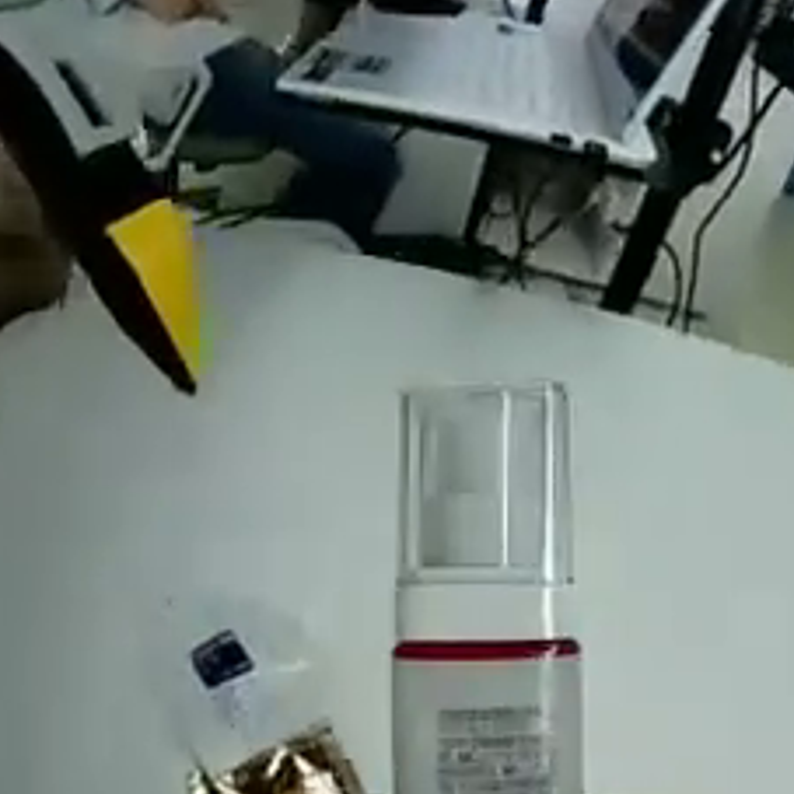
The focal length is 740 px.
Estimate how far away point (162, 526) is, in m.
0.317
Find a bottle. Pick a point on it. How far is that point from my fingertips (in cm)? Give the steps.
Where the fingertips would meet: pixel (559, 780), depth ≈ 12.8 cm
Bottle: pixel (487, 673), depth ≈ 10.4 cm
Forward = object depth - fingertip depth = 10.4 - 12.8 = -2.4 cm
Right of the fingertips ≈ -1.3 cm
Down from the fingertips ≈ -2.7 cm
Straight-line distance = sqrt(forward^2 + right^2 + down^2) = sqrt((-2.4)^2 + (-1.3)^2 + (-2.7)^2) = 3.8 cm
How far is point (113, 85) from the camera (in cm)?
16.5
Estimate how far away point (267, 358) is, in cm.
41.7
